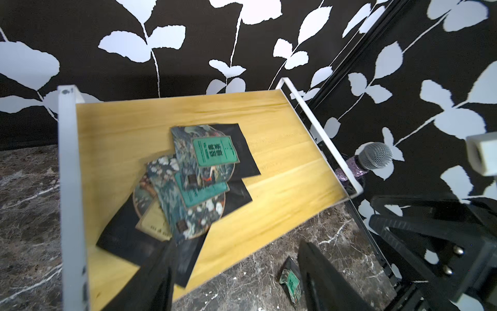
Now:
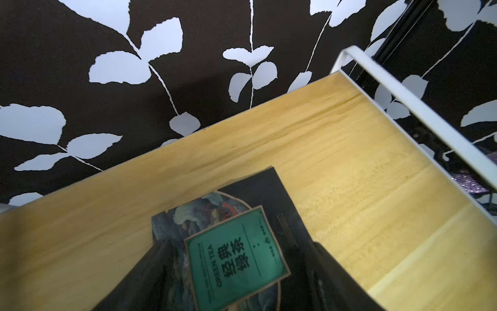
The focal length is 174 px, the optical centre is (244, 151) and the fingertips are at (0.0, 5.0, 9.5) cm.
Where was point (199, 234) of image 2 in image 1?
[199, 138]
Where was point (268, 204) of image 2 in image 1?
[233, 136]
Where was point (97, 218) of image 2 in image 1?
[140, 120]
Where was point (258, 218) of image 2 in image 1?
[228, 140]
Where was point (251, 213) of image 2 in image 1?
[225, 137]
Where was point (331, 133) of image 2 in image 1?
[269, 115]
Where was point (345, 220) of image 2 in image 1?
[268, 151]
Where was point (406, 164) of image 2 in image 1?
[300, 137]
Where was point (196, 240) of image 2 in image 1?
[197, 140]
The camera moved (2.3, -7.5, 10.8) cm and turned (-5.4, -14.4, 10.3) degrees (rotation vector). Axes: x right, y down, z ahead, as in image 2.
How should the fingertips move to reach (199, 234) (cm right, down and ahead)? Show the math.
In image 1: (199, 138)
Lens distortion: small
Without the rotation = (199, 138) rotated by (5.4, 14.4, -10.3) degrees = (240, 126)
Parallax in y = 126 - 234 = -108 px
Pixels from centre = 126 - 151 = -25 px
Depth = (focal length · move down - pixels from centre · move ahead) / parallax = (174 · (-7.5) - (-25) · 10.8) / (-108) = (-1305 - (-270)) / (-108) = -1035 / (-108) = 9.6 cm
Right of the camera ≈ -2.4 cm
Down from the camera ≈ 4.3 cm
Offset = (right, down, depth) - fingertips = (-2.4, 4.3, 9.6) - (0.0, 5.0, 9.5) = (-2.4, -0.7, 0.1) cm
Would the fingertips close on that exact spot? maybe
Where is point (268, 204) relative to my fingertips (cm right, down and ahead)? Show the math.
In image 1: (233, 136)
Lens distortion: small, but non-square pixels can throw off triangulation
Depth ≈ 11.2 cm
Right of the camera ≈ 1.6 cm
Down from the camera ≈ 3.2 cm
Offset = (right, down, depth) - fingertips = (1.6, 3.2, 11.2) - (0.0, 5.0, 9.5) = (1.6, -1.8, 1.7) cm
Would the fingertips close on that exact spot? no
